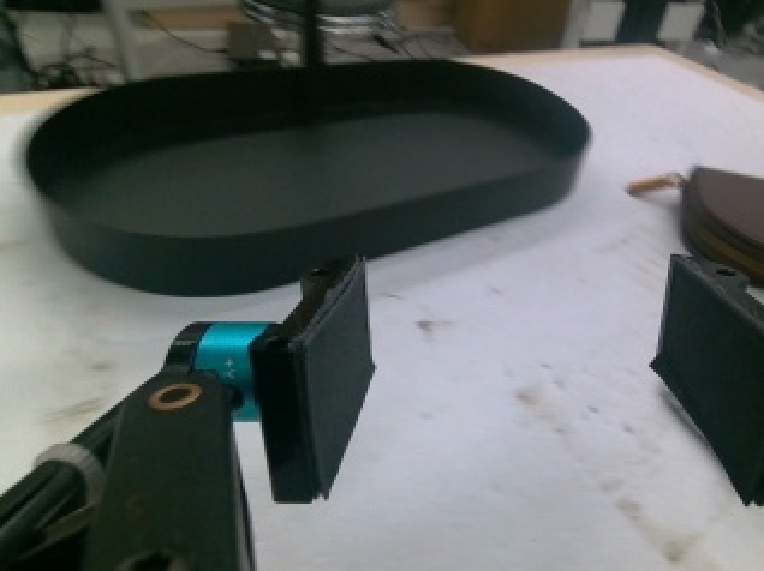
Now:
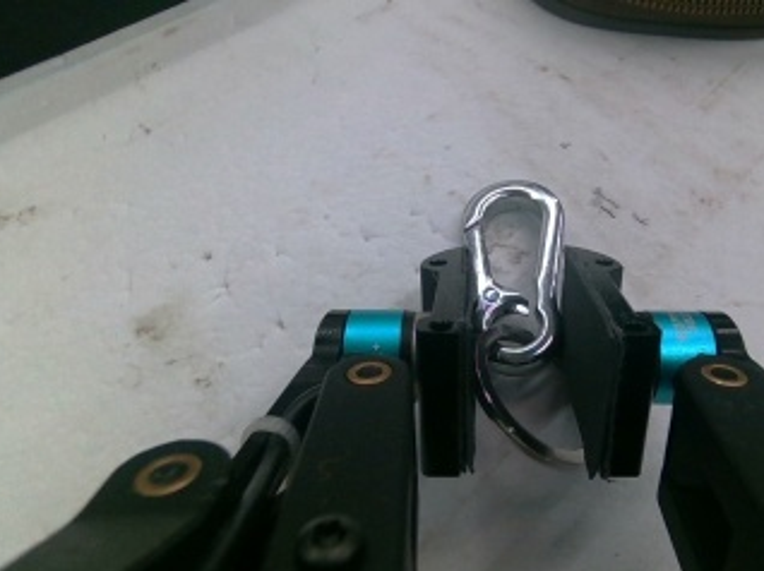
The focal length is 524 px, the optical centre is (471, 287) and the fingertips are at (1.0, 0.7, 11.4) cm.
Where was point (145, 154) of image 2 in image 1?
[499, 305]
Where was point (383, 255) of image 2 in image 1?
[640, 384]
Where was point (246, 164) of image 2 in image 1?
[555, 320]
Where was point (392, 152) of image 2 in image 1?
[635, 330]
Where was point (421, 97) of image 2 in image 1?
[644, 302]
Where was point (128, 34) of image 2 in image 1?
[473, 236]
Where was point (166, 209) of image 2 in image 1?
[518, 336]
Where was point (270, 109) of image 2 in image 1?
[561, 292]
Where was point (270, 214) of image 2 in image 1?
[575, 350]
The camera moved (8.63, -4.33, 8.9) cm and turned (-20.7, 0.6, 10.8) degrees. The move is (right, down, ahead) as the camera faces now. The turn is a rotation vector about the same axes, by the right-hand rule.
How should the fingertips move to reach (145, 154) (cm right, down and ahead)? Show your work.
Same point in image 1: (499, 305)
Lens distortion: small
With the camera's turn undone = (499, 305) rotated by (20.7, -0.6, -10.8) degrees = (479, 105)
Parallax in x = 479 - 145 = 334 px
Pixels from centre = 479 - 471 = 8 px
Depth = (focal length * move right - pixels from centre * move ahead) / parallax = (524 * 8.63 - 8 * 8.9) / 334 = (4522.12 - 71.2) / 334 = 4450.92 / 334 = 13.3 cm
Right of the camera = (x - centre x) * depth / focal length = (145 - 471) * 13.3 / 524 = -8.3 cm
Down from the camera = (y - centre y) * depth / focal length = (154 - 287) * 13.3 / 524 = -3.4 cm
Offset = (right, down, depth) - fingertips = (-8.3, -3.4, 13.3) - (1.0, 0.7, 11.4) = (-9.3, -4.1, 1.9) cm
Between the fingers? no
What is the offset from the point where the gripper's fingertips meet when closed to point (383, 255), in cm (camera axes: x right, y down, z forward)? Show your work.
Same point in image 1: (640, 384)
Lens distortion: small
With the camera's turn undone = (640, 384) rotated by (20.7, -0.6, -10.8) degrees = (633, 160)
Parallax in x = 633 - 383 = 250 px
Pixels from centre = 633 - 471 = 162 px
Depth = (focal length * move right - pixels from centre * move ahead) / parallax = (524 * 8.63 - 162 * 8.9) / 250 = (4522.12 - 1441.8) / 250 = 3080.32 / 250 = 12.3 cm
Right of the camera = (x - centre x) * depth / focal length = (383 - 471) * 12.3 / 524 = -2.1 cm
Down from the camera = (y - centre y) * depth / focal length = (255 - 287) * 12.3 / 524 = -0.8 cm
Offset = (right, down, depth) - fingertips = (-2.1, -0.8, 12.3) - (1.0, 0.7, 11.4) = (-3.1, -1.5, 0.9) cm
Between the fingers? maybe
